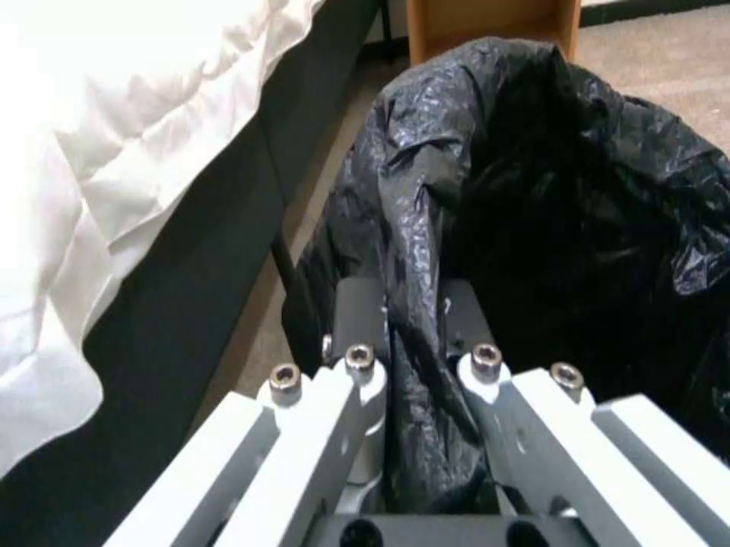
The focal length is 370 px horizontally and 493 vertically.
> Along the viewing direction, how far away is the crinkly liner @ (569, 189)? (Unit: centimetres)
17.5 centimetres
> In this picture, how far from the camera is the spot at (433, 202)? (Unit: centimetres)
10.6 centimetres
> Is it the case that the spot at (556, 273) lies farther from the camera than the spot at (597, 58)?
no
> How much distance separates the camera from the spot at (541, 132)? (Unit: centimetres)
16.0 centimetres
